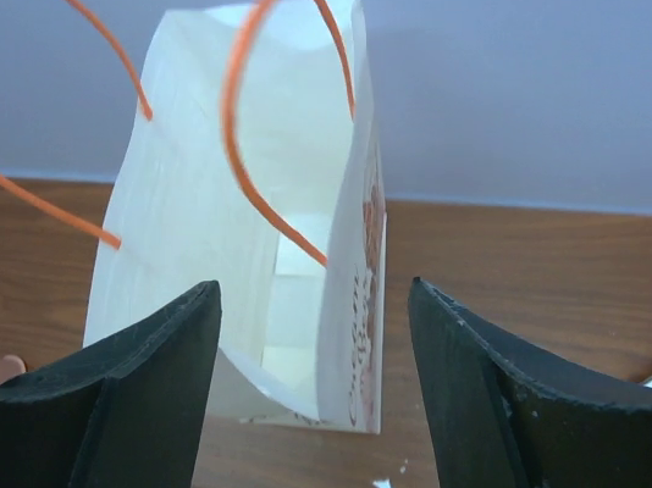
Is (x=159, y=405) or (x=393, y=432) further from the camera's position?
(x=393, y=432)

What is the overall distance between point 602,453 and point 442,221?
1.467 feet

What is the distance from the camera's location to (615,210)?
469 millimetres

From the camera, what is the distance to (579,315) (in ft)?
1.43

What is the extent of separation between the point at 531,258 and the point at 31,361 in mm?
513

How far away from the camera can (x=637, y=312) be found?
0.43 metres

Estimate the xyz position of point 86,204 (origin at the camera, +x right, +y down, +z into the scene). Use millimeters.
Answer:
(-283, -47, 557)

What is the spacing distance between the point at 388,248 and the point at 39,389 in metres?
0.43

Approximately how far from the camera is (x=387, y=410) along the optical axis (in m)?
0.43

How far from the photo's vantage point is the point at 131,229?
223mm

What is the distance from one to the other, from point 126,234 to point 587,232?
424mm

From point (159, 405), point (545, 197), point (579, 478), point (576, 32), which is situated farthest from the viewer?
point (545, 197)

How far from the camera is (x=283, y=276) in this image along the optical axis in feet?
1.59

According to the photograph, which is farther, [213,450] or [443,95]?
[213,450]

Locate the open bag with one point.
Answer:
(271, 237)

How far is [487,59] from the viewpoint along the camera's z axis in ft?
1.05

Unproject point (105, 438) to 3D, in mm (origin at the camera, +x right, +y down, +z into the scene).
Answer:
(-33, 29, 71)

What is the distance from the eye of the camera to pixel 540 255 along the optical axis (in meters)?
0.46
